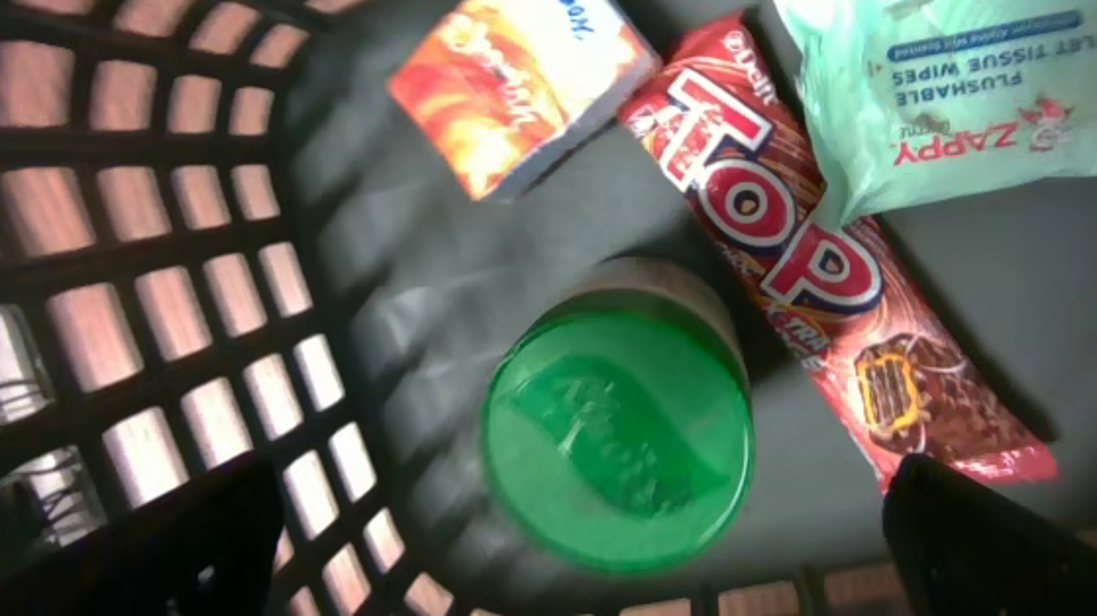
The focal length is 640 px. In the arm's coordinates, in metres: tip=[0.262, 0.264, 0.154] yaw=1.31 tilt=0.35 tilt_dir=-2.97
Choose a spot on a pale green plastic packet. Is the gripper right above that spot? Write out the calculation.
Pale green plastic packet: at (997, 44)
Spot straight below the gripper: (607, 381)
Gap right in the image ≈ 0.099 m
Gap up in the image ≈ 0.083 m
Image right, in the arm's axes = (cos(yaw), sin(yaw)) = (cos(1.31), sin(1.31)) = (0.258, 0.966)
Image up, in the arm's axes = (-sin(yaw), cos(yaw)) = (-0.966, 0.258)
Move = gap right * image right + gap up * image up = 0.099 * (0.258, 0.966) + 0.083 * (-0.966, 0.258) = (-0.055, 0.117) m
Target = tip + move = (0.262, 0.264) + (-0.055, 0.117) = (0.207, 0.381) m
Distance to move = sqrt((-0.055)^2 + 0.117^2) = 0.129 m
Lined up (within 0.02 m)? 0.129 >= 0.02, so no
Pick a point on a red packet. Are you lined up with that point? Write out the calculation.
Red packet: at (836, 295)
Spot straight below the gripper: (607, 381)
Gap right in the image ≈ 0.064 m
Gap up in the image ≈ 0.011 m
Image right, in the arm's axes = (cos(yaw), sin(yaw)) = (cos(1.31), sin(1.31)) = (0.258, 0.966)
Image up, in the arm's axes = (-sin(yaw), cos(yaw)) = (-0.966, 0.258)
Move = gap right * image right + gap up * image up = 0.064 * (0.258, 0.966) + 0.011 * (-0.966, 0.258) = (0.006, 0.065) m
Target = tip + move = (0.262, 0.264) + (0.006, 0.065) = (0.268, 0.329) m
Distance to move = sqrt(0.006^2 + 0.065^2) = 0.065 m
Lined up (within 0.02 m)? 0.065 >= 0.02, so no
